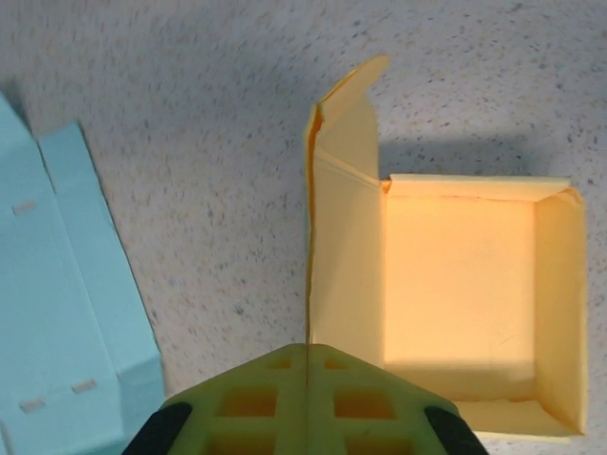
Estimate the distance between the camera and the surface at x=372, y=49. It's about 10 inches away.
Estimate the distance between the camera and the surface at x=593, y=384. It's about 10 inches away.
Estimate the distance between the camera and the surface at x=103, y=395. It's about 11 inches away.
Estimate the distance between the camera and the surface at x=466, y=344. It's about 10 inches away.
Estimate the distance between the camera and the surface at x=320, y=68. It's about 10 inches away.
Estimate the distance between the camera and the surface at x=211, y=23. It's about 11 inches away.
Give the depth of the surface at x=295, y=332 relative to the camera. About 10 inches from the camera.
